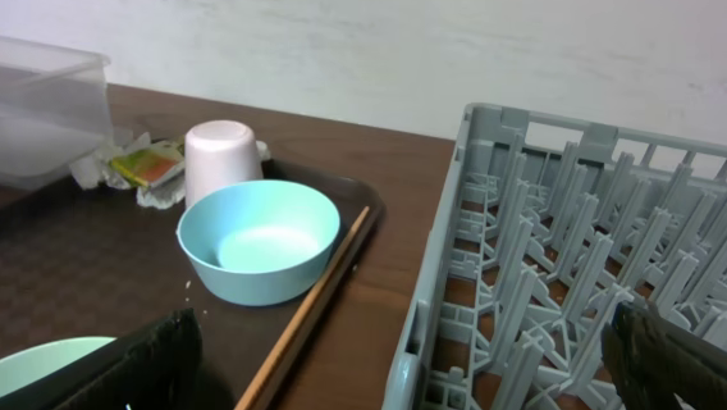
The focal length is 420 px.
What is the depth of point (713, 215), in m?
0.385
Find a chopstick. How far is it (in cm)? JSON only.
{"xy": [252, 402], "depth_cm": 23.8}
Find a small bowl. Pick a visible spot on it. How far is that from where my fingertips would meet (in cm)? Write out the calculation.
Where the fingertips would meet: pixel (394, 341), depth ≈ 9.5 cm
Small bowl: pixel (259, 229), depth ≈ 37.2 cm
Ahead = object depth − fingertip depth = 37.2 − 9.5 = 27.7 cm
Right of the fingertips ≈ -12.2 cm
Down from the fingertips ≈ 0.2 cm
Total distance = √(ahead² + right² + down²) = √(27.7² + (-12.2)² + 0.2²) = 30.3 cm
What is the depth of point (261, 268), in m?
0.338
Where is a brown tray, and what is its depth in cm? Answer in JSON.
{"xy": [94, 273], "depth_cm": 31.3}
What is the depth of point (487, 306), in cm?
31.3
